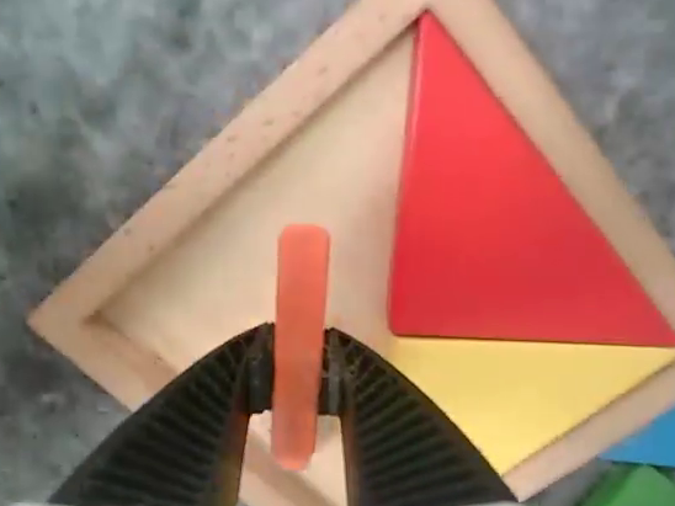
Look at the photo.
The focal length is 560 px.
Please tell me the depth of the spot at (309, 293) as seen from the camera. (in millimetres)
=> 108
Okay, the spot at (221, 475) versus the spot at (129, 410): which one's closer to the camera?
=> spot at (221, 475)
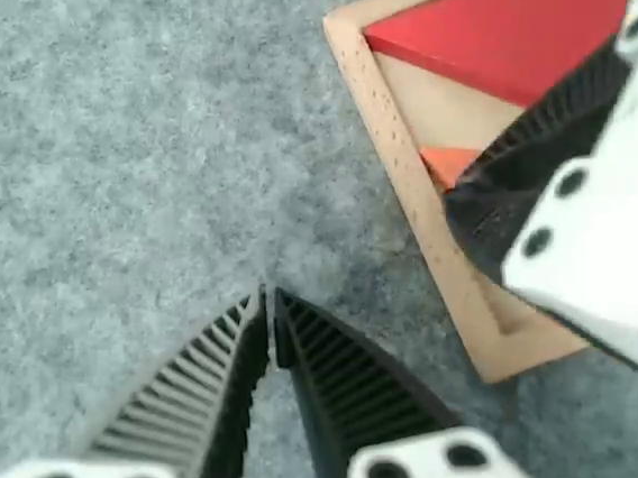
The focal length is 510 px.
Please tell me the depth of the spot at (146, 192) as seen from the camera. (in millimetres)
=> 145
